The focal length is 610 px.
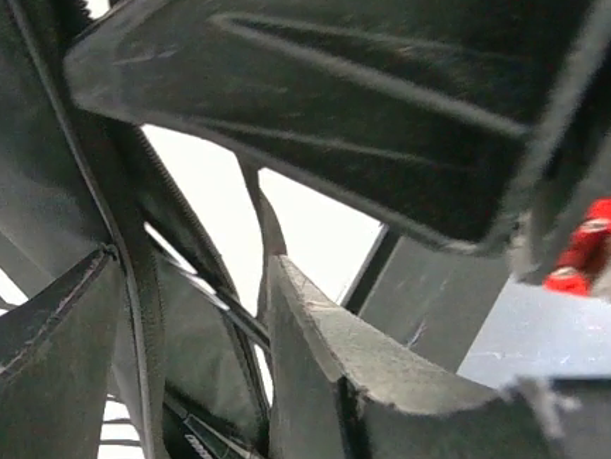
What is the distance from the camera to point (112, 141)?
15.9 centimetres

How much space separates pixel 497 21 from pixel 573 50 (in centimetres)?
1.7

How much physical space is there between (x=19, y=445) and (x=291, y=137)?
0.216 ft

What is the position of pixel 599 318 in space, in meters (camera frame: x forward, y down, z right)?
(0.628, 0.083, 0.273)

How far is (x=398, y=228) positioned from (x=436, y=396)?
3.6 cm

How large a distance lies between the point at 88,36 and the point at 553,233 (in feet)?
0.27

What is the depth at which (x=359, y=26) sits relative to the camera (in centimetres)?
9.3

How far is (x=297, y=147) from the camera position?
10.9 cm

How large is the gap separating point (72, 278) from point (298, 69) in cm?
6.0

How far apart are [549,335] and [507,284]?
0.344ft

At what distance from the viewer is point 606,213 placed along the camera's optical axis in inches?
3.31

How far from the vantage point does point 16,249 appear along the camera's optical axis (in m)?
0.19

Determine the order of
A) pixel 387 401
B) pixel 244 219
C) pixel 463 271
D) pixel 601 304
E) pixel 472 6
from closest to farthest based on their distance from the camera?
pixel 387 401, pixel 472 6, pixel 244 219, pixel 463 271, pixel 601 304

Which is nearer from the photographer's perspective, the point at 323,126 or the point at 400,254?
the point at 323,126

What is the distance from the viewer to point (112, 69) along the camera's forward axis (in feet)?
0.35

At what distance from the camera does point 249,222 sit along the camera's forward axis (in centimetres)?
32.1

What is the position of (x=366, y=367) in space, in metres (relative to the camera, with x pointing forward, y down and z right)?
(0.083, 0.018, 0.008)

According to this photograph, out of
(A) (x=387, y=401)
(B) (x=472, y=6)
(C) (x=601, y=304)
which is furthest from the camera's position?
(C) (x=601, y=304)

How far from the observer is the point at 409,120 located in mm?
103

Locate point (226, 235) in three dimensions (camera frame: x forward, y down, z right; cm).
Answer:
(31.4, 0.3, -4.1)

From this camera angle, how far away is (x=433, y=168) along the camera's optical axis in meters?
0.11

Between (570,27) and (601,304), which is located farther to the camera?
(601,304)

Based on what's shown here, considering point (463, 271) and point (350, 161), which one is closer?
point (350, 161)
